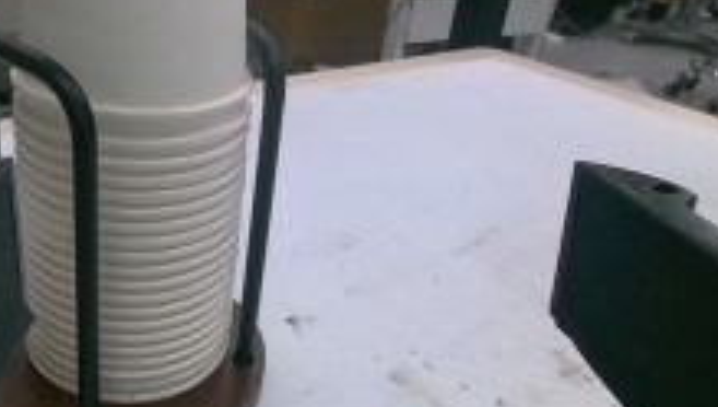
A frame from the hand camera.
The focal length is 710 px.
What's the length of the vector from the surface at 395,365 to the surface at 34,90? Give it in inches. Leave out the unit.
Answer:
7.0
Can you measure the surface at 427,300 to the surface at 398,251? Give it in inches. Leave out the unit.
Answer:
1.7
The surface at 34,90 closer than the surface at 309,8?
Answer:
yes
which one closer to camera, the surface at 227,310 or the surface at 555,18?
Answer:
surface at 227,310
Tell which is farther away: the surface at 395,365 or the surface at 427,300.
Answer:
surface at 427,300
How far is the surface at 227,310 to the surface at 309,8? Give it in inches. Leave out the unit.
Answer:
100.9
